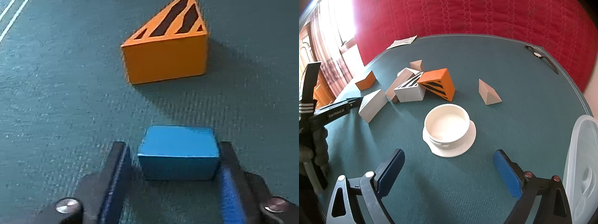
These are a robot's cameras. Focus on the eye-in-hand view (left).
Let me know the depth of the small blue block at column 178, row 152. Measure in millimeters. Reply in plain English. The small blue block at column 178, row 152 lies at roughly 111 millimeters from the camera.
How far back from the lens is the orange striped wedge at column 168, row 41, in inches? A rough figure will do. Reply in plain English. The depth of the orange striped wedge at column 168, row 41 is 5 inches.
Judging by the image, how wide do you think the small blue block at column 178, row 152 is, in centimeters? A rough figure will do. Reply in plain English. The real width of the small blue block at column 178, row 152 is roughly 3 centimeters.
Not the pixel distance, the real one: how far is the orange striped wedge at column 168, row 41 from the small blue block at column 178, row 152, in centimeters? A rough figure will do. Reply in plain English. The small blue block at column 178, row 152 lies at a distance from the orange striped wedge at column 168, row 41 of about 5 centimeters.
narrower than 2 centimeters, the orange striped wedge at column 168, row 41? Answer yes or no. No.
